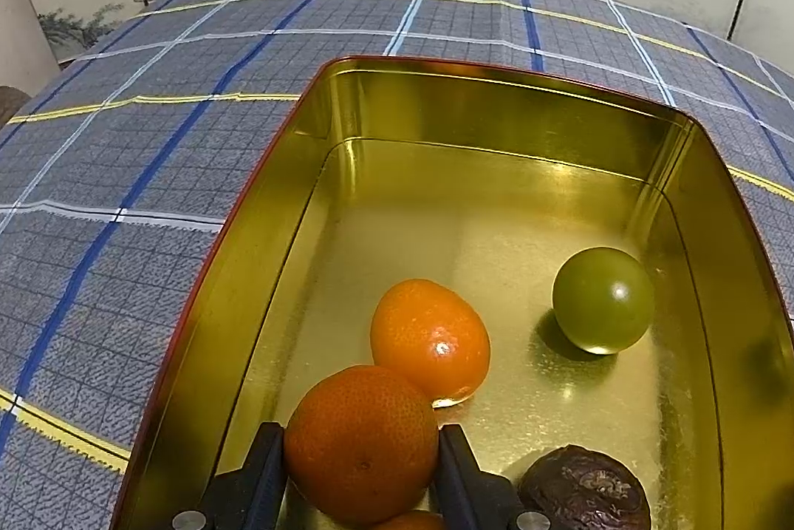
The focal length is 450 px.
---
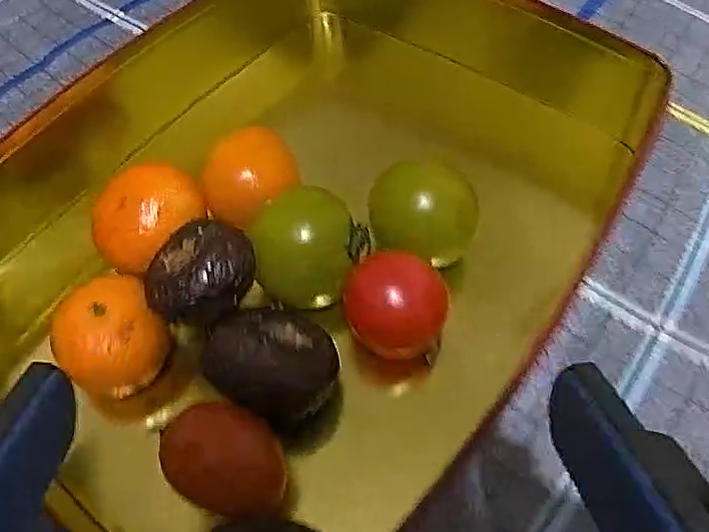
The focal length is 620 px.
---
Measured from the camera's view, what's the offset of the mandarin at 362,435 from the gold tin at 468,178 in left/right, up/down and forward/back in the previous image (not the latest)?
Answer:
Left: 2.0 inches; down: 3.6 inches; back: 3.7 inches
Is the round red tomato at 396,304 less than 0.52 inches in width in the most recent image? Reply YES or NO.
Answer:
NO
